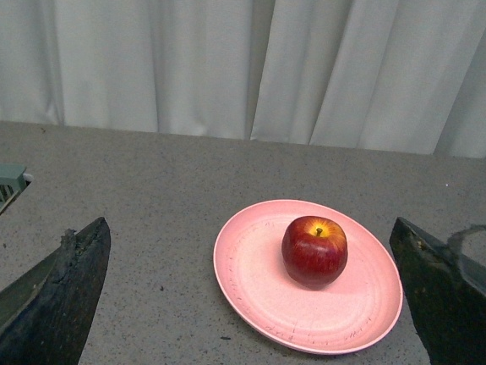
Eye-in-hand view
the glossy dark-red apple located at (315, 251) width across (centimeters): 7
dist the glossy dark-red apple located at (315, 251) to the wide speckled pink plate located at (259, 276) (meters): 0.09
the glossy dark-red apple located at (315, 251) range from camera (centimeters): 38
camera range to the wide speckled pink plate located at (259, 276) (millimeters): 423
